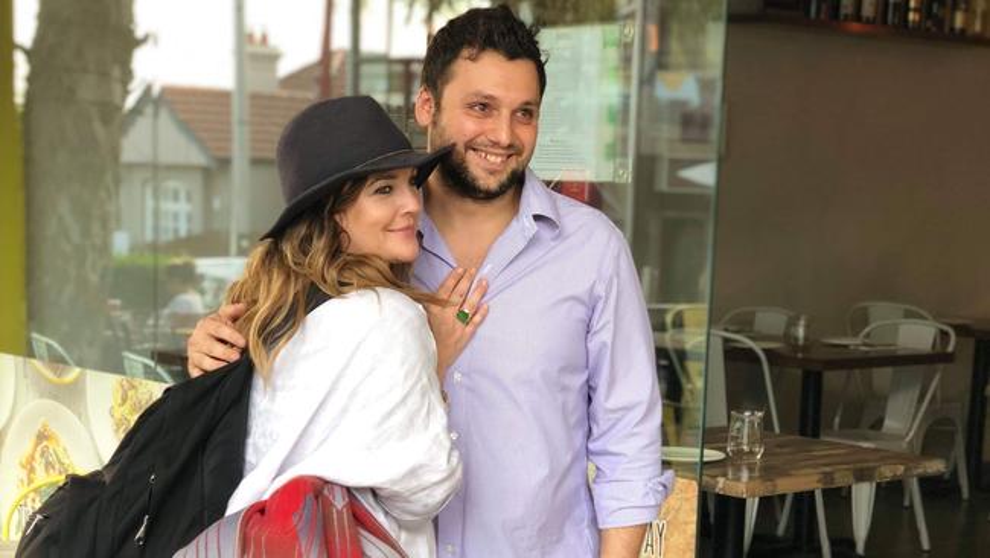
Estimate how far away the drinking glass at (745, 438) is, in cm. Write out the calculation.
Opposite edges: (746, 409), (746, 461)
Actual size ≈ 16.4 cm
Size in pixels = 461 - 409 = 52 px
Focal length ≈ 1440 px
Distance from the camera = focal length * actual size / size in pixels = 1440 * 16.4 / 52 = 454.2 cm
